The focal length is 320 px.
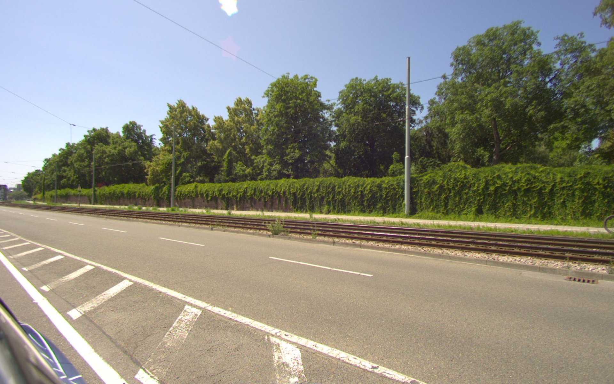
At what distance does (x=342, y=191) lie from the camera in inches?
971

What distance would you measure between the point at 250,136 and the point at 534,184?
3321cm

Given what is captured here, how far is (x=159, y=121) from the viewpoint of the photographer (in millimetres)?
47419

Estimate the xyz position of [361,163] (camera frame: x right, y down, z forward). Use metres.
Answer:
(6.09, -2.78, 33.04)

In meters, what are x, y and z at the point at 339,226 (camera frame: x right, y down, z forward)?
(2.06, 1.90, 17.71)

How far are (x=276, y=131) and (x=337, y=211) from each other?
464 inches

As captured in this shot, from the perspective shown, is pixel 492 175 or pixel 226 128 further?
pixel 226 128

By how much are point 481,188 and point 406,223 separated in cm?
558

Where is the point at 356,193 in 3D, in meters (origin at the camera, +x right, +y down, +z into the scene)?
(4.05, 0.19, 23.89)

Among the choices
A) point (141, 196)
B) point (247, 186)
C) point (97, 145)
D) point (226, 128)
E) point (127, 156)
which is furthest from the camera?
point (97, 145)

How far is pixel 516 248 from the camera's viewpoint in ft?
32.2

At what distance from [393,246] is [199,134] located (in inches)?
1671

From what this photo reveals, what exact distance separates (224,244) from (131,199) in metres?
47.1

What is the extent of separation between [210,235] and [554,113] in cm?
2531

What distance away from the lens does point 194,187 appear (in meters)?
38.7

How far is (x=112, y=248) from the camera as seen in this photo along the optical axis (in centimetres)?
947

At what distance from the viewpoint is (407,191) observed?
21.0m

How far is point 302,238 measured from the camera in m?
11.9

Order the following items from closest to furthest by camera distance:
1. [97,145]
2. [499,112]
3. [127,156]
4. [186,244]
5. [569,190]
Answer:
[186,244], [569,190], [499,112], [127,156], [97,145]

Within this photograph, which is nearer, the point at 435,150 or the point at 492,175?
the point at 492,175

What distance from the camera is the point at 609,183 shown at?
15008 millimetres

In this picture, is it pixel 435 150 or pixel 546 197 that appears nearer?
pixel 546 197

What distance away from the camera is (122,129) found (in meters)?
71.1
